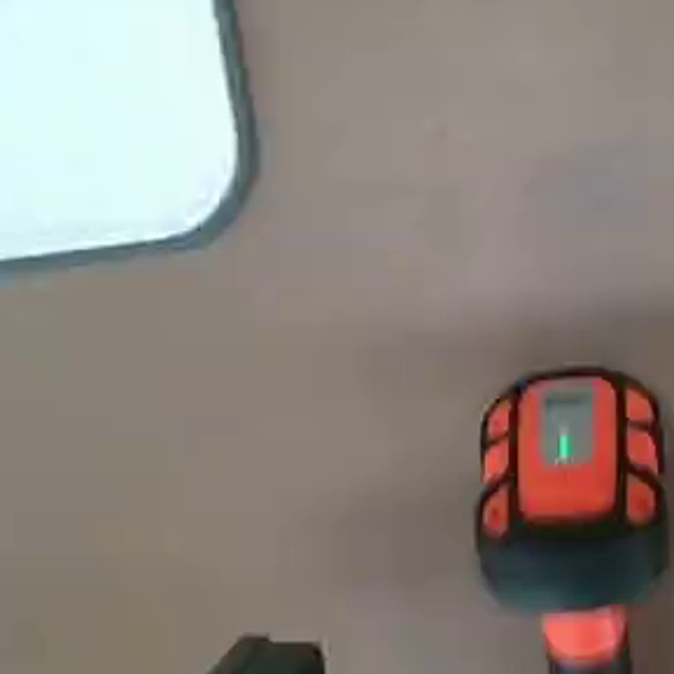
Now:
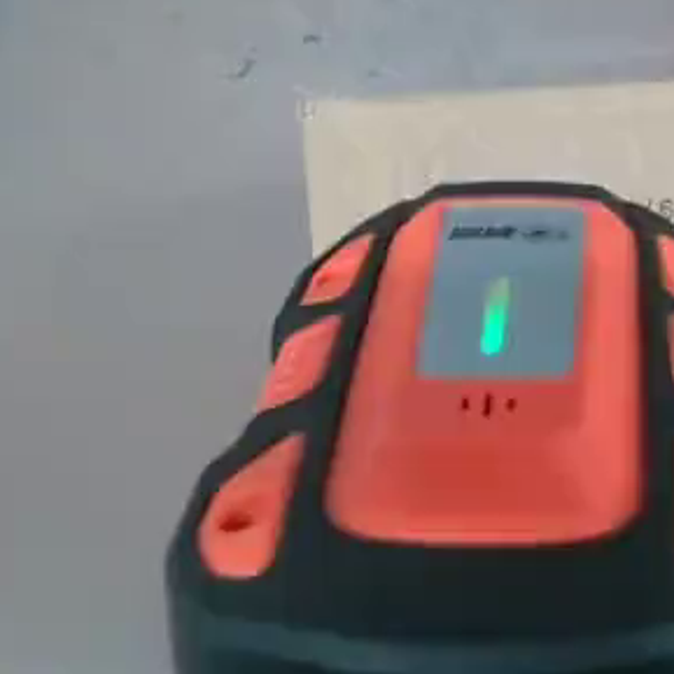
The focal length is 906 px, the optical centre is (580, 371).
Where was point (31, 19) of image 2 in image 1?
[647, 196]
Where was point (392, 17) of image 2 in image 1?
out of view
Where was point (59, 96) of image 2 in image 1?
out of view
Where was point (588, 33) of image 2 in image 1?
out of view
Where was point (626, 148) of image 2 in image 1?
out of view
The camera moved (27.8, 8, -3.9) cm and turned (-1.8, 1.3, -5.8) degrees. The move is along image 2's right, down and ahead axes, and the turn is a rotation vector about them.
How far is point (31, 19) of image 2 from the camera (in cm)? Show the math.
In image 1: (647, 196)
Lens distortion: too large to triangulate
Estimated depth: about 40.9 cm
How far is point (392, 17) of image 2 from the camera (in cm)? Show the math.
In image 1: out of view, so can't triangulate
Estimated depth: about 40.4 cm
